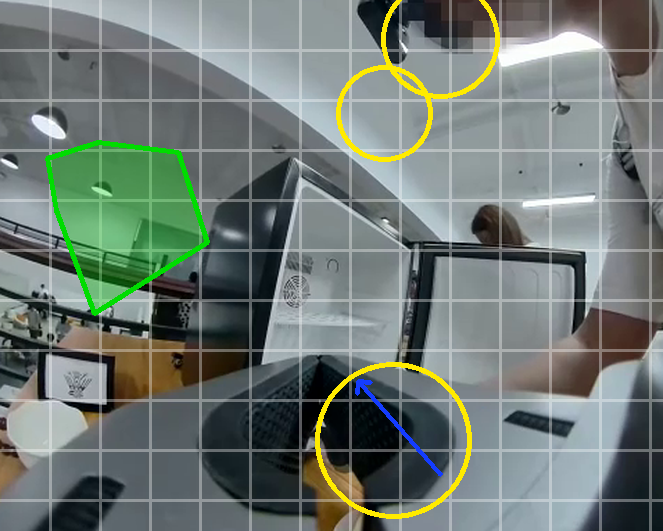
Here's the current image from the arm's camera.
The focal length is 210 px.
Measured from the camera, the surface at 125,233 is 3.84 metres away.
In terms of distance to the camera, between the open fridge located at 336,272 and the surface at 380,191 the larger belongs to the surface at 380,191.
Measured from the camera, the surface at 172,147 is 2.58 metres away.
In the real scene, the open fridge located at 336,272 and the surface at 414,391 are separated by 0.57 metres, point to point.
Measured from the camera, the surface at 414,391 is 0.07 metres away.
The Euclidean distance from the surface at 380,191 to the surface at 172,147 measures 3.34 metres.
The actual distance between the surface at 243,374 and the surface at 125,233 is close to 6.36 metres.
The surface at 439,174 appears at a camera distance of 3.18 metres.
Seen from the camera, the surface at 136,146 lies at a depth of 2.40 metres.
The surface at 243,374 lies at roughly 0.09 metres from the camera.
